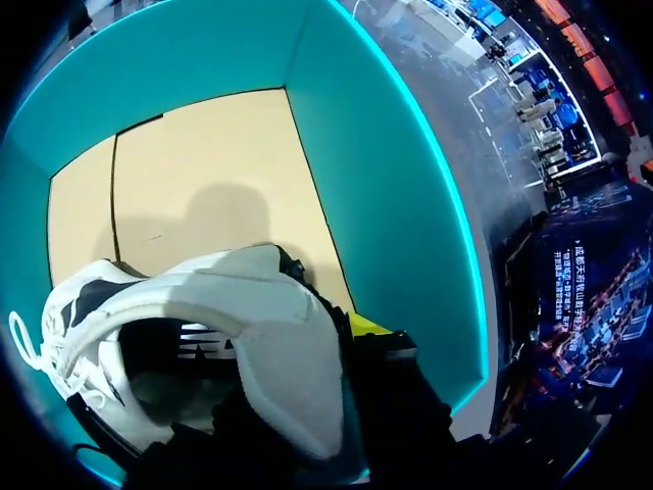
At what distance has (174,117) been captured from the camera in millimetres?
160

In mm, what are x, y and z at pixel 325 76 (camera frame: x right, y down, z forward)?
(-4, -118, 130)

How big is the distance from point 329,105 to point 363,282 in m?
0.139

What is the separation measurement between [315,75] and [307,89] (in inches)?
0.86

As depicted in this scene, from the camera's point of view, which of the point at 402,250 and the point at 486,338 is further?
the point at 402,250

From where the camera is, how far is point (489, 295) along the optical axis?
295mm

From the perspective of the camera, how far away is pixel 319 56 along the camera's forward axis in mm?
127

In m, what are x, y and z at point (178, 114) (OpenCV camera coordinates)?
(-0.164, -0.129, 0.162)

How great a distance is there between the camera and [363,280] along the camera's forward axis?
0.167 m

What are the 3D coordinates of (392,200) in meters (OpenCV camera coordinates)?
(0.033, -0.019, 0.113)

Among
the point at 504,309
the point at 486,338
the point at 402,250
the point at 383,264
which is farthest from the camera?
the point at 504,309

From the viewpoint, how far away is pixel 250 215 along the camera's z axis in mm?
180

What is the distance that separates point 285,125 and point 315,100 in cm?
6.0

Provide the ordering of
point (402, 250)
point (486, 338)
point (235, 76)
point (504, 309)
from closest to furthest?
point (486, 338), point (402, 250), point (235, 76), point (504, 309)

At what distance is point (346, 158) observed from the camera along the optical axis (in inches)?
5.61

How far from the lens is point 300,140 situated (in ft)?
0.677

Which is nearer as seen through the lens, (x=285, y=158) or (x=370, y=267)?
(x=370, y=267)

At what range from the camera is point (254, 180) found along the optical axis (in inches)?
7.31

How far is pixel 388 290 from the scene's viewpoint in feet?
0.459

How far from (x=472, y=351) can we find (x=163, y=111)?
0.322 metres

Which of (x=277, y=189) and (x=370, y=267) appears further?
(x=277, y=189)

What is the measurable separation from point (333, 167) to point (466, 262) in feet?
0.394

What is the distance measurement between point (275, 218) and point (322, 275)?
0.066m
